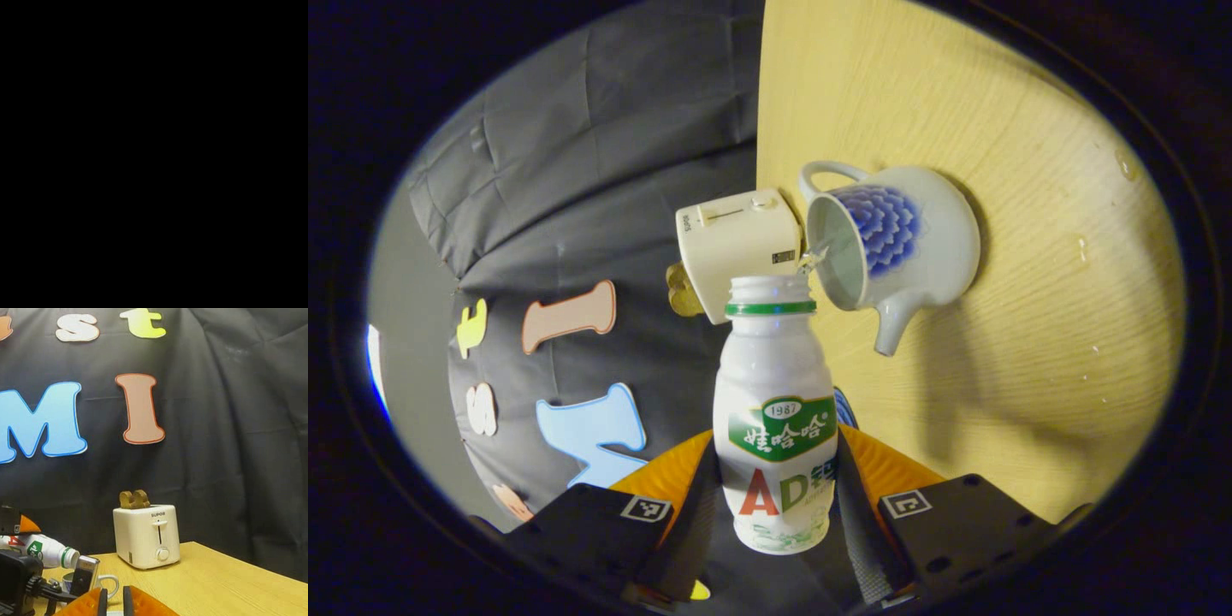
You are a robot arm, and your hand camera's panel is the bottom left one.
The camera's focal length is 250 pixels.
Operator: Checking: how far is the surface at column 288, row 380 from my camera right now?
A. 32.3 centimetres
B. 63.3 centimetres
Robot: B.
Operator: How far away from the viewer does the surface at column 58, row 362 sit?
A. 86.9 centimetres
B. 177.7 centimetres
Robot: A.
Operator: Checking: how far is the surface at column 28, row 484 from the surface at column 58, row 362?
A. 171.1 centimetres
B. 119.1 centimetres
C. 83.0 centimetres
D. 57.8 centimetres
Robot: D.
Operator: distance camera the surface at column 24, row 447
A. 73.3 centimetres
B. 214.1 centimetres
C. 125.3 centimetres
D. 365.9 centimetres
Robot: A.
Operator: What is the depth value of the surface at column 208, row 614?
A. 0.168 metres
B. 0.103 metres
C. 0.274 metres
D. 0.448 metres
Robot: C.
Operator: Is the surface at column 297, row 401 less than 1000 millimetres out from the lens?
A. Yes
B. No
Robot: A.
